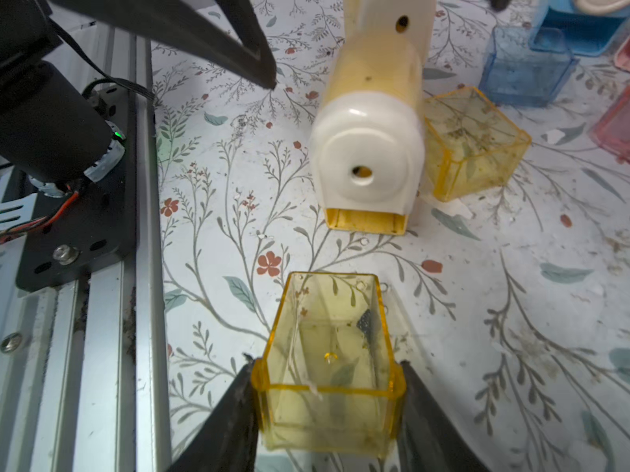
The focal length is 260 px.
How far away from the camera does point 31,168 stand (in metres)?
0.19

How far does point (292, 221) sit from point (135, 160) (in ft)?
0.48

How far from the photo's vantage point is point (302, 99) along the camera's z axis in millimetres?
238

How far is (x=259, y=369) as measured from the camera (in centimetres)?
8.6

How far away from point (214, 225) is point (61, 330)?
0.332 feet

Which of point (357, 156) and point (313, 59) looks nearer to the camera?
point (357, 156)

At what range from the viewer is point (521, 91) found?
0.620ft

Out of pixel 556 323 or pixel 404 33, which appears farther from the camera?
pixel 404 33

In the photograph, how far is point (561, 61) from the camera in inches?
6.78

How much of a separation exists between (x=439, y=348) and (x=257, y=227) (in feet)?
0.41

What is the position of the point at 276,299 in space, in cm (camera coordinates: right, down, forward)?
(-2.2, 3.4, 15.3)

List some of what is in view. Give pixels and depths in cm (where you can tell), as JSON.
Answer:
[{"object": "clear yellow tray", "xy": [329, 367]}, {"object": "metal rail", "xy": [75, 327], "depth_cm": 16.3}]

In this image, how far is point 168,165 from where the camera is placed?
0.22 m

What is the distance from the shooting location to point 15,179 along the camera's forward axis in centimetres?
24.6

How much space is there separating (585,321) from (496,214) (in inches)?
2.58

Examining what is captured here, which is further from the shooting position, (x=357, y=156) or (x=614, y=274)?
(x=614, y=274)

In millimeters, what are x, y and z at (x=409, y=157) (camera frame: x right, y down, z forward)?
(35, -27, 96)

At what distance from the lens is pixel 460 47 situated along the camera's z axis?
0.24 m
